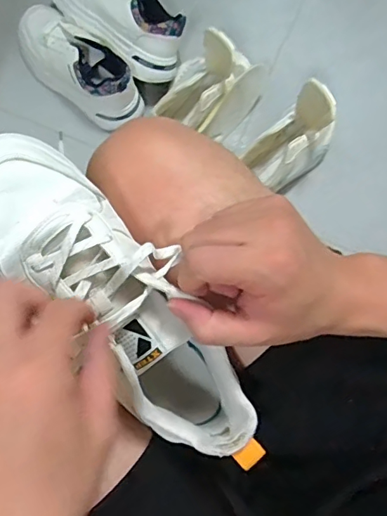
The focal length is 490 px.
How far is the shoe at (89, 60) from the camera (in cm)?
87.7
